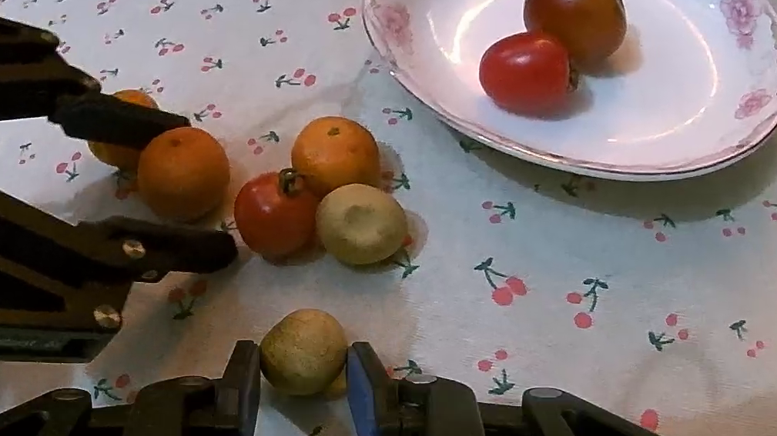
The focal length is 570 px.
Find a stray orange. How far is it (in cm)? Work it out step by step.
Location: (336, 153)
Opposite edges: (292, 162), (377, 146)
Span in the image = √((377 − 292)² + (162 − 146)²) = 86 px
Real span ≈ 3.0 cm
Distance = focal length × real span ÷ span in the image = 570 × 3.0 ÷ 86 = 19.9 cm
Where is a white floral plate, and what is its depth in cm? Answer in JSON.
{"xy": [695, 87], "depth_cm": 18.8}
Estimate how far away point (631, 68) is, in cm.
20.3
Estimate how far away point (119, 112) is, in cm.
19.5
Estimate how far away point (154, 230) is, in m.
0.175
